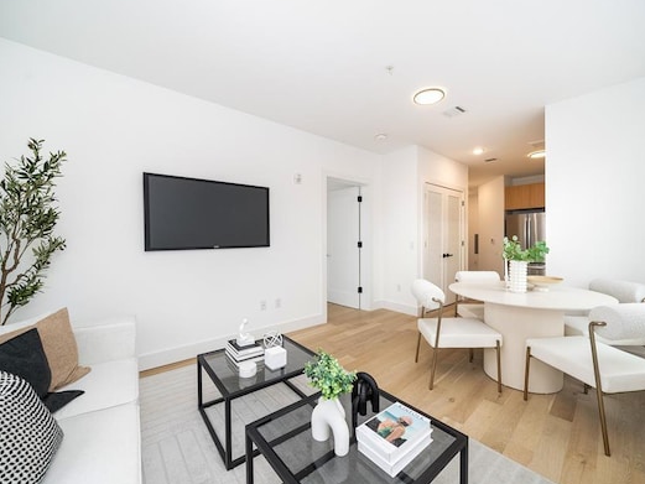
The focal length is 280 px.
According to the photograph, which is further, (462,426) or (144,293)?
(144,293)

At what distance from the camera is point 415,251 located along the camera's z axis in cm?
424

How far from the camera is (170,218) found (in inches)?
104

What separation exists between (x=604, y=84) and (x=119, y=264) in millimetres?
4717

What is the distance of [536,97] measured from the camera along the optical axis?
2.68m

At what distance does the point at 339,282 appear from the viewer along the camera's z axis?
5.06 m

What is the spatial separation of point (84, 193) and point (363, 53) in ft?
8.16

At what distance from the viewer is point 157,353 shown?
8.69 ft

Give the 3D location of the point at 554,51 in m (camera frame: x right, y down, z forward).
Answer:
(1.78, -1.46, 2.02)

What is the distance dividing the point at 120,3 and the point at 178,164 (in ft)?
4.08

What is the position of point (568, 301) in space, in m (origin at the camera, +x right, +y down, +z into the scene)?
(1.75, 0.42, 1.87)

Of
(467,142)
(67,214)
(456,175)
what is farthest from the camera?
(456,175)

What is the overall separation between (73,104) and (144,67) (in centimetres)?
62

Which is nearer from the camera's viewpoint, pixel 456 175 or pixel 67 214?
pixel 67 214

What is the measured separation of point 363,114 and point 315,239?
1673 mm

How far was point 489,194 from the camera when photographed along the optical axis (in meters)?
6.30

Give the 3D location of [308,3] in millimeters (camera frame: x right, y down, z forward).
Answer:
(-75, -1448, 1663)

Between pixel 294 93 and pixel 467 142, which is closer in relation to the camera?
pixel 294 93

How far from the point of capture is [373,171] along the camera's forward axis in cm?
455

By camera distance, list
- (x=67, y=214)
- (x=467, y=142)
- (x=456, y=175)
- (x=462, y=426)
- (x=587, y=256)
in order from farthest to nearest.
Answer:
1. (x=456, y=175)
2. (x=467, y=142)
3. (x=587, y=256)
4. (x=67, y=214)
5. (x=462, y=426)

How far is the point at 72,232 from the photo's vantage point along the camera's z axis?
2.28 metres

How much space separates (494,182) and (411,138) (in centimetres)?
357

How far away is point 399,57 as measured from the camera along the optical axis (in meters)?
2.12
